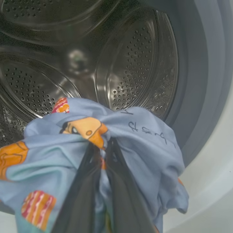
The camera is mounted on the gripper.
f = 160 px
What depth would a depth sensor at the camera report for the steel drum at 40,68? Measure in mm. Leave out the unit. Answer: 411
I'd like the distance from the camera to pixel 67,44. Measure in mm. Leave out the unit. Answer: 408
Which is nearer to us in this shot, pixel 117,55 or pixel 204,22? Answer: pixel 204,22
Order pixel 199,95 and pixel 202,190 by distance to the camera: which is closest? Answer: pixel 199,95
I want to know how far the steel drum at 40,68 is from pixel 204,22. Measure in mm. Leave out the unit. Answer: 402
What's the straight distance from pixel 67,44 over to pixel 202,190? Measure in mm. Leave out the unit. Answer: 430
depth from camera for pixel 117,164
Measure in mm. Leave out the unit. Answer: 76
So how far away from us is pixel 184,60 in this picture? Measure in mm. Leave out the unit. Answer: 170
